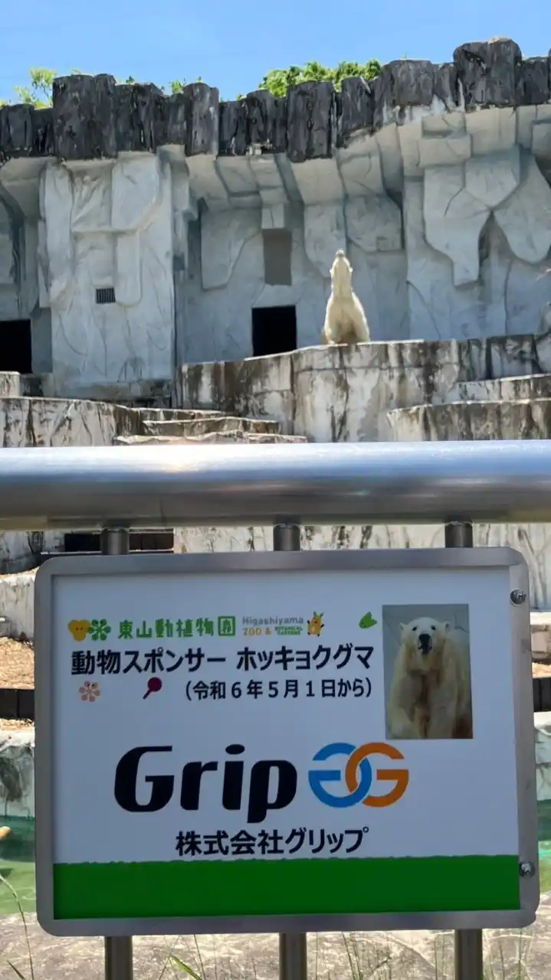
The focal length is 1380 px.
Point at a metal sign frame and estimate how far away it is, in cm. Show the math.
Pixel: (290, 563)
Edges: (39, 732), (529, 736)
Apparent span = sqrt((529 - 39)^2 + (736 - 732)^2) = 490 px
Physical span: about 44.0 cm
Distance from the camera = focal length * physical span / apparent span = 1380 * 44.0 / 490 = 123.9 cm
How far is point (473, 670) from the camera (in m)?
1.237
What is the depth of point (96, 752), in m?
1.245
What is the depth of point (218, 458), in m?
1.239
